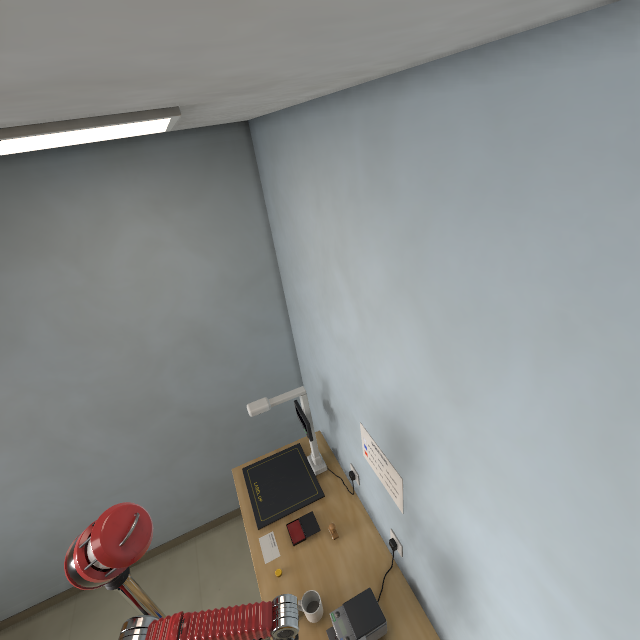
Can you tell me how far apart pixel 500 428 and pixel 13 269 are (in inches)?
73.53

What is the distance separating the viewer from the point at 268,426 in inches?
93.25

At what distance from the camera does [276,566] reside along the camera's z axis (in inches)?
61.63

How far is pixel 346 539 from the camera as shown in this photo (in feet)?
5.332

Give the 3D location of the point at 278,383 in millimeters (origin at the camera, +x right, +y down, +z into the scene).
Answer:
(-278, 425, 2243)

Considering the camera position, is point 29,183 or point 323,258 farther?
point 29,183

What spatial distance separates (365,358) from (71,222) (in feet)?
4.490

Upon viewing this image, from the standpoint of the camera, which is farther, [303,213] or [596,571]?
[303,213]

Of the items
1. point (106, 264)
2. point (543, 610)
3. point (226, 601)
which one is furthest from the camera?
point (226, 601)

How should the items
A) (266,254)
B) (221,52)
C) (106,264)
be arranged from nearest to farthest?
(221,52) < (106,264) < (266,254)

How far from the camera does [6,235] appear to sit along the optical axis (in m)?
1.366

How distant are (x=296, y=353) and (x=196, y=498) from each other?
1.289 metres

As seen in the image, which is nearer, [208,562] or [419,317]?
[419,317]

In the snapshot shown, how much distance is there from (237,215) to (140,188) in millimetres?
435

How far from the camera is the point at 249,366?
2096 millimetres

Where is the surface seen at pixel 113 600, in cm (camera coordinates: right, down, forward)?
(-138.1, 187.6, 224.1)

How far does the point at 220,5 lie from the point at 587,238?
1.382ft

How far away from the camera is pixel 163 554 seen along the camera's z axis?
245.1cm

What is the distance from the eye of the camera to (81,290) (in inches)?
61.23

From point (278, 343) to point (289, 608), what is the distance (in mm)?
1370

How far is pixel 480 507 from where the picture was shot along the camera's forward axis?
2.498ft

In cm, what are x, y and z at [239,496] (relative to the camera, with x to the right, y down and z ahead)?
(-45.5, 99.8, 189.5)

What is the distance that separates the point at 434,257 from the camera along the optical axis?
2.096ft
